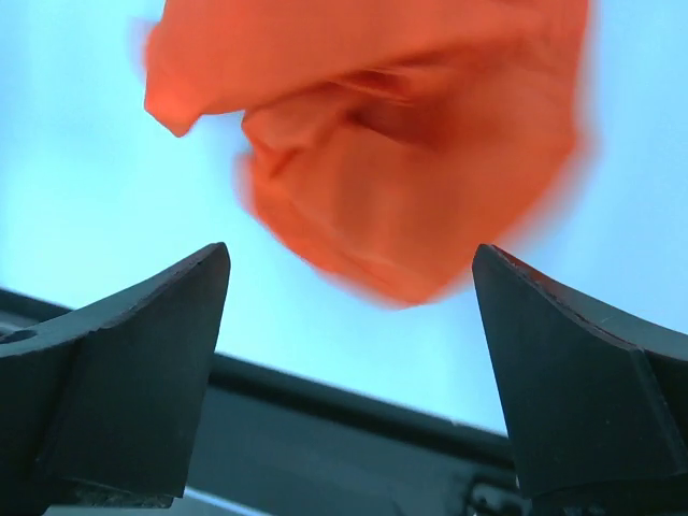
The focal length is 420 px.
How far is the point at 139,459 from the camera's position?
9.5cm

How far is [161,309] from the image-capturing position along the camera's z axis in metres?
0.099

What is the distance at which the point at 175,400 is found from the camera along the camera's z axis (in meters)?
0.109

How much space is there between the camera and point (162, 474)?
0.106 metres

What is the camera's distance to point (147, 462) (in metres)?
0.098

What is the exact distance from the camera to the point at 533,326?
10.1cm

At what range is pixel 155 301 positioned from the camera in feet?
0.315

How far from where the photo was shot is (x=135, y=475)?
94mm
